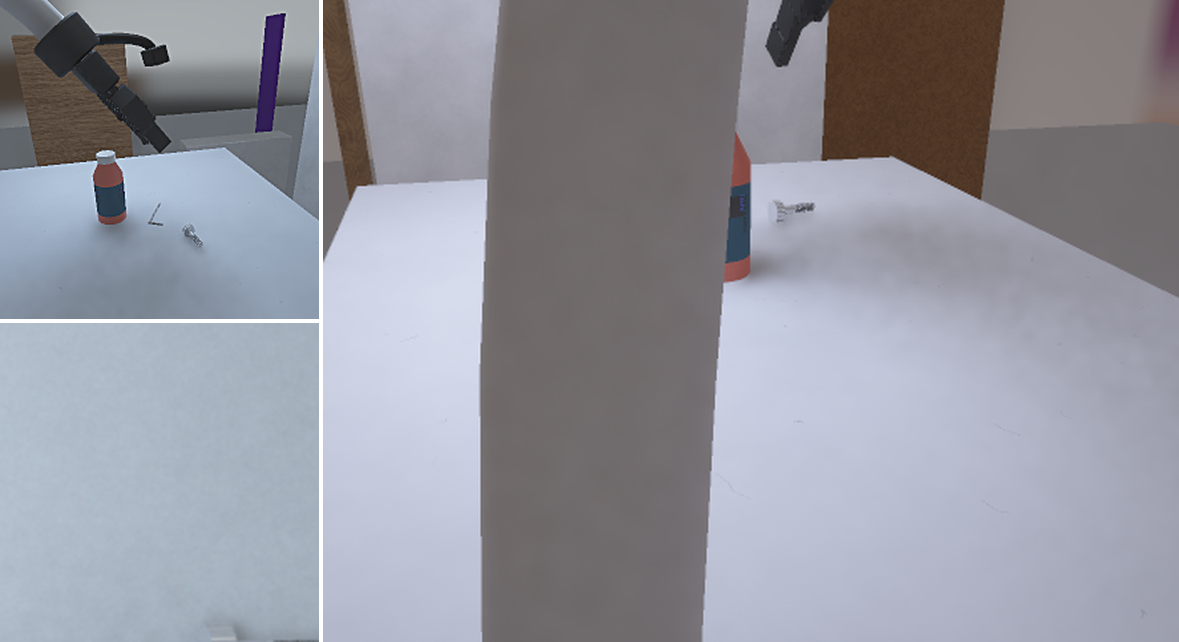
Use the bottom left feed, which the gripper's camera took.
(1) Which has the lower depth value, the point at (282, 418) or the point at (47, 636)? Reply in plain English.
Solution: Of the point at (282, 418) and the point at (47, 636), the shallower in depth is the point at (47, 636).
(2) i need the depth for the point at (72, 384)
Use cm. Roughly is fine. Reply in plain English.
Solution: Along the camera's viewing axis, the point at (72, 384) is 27 cm out.
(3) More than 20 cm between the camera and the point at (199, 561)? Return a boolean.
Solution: true
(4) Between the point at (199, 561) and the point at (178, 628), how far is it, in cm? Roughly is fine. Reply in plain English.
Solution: As the crow flies, the point at (178, 628) to the point at (199, 561) is 2 cm.
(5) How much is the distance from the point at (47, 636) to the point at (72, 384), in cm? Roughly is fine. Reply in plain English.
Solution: A string stretched from the point at (47, 636) to the point at (72, 384) would measure 9 cm.
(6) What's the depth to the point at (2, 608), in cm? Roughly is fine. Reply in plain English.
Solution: From where the picture was taken, the point at (2, 608) is about 24 cm away.
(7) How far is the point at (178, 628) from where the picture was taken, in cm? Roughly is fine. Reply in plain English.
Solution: The z-distance from the camera to the point at (178, 628) is 26 cm.
